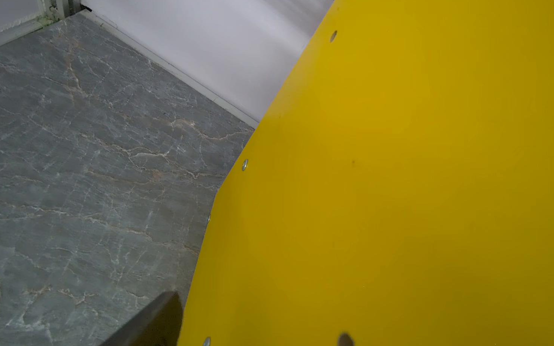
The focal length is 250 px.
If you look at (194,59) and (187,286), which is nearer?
(187,286)

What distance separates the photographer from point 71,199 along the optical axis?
0.945ft

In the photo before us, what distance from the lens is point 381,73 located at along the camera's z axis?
7.6 centimetres

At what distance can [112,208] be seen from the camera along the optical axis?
0.300 meters

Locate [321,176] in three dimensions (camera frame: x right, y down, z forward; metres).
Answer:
(0.017, 0.001, 0.092)

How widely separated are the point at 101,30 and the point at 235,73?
199 mm

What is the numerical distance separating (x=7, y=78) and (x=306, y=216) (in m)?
0.402

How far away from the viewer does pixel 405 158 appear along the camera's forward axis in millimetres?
57

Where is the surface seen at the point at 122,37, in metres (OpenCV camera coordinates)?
(-0.236, -0.196, 0.407)

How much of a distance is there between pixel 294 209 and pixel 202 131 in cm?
32.3

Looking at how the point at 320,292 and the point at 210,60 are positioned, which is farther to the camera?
the point at 210,60

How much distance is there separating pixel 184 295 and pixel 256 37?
32.6 centimetres

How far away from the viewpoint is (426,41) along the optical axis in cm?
6.1

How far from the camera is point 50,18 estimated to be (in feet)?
1.330

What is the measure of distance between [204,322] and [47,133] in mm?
277

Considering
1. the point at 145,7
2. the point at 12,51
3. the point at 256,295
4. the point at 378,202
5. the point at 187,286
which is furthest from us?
the point at 145,7

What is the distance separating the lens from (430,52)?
0.059 meters

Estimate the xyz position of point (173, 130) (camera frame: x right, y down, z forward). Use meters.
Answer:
(-0.145, -0.057, 0.374)

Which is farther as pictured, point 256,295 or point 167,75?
point 167,75

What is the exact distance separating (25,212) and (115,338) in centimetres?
27.5

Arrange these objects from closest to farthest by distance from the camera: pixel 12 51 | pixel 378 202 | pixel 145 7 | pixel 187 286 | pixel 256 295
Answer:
pixel 378 202 < pixel 256 295 < pixel 187 286 < pixel 12 51 < pixel 145 7

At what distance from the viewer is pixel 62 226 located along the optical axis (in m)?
0.275

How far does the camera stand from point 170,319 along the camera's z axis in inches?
3.73
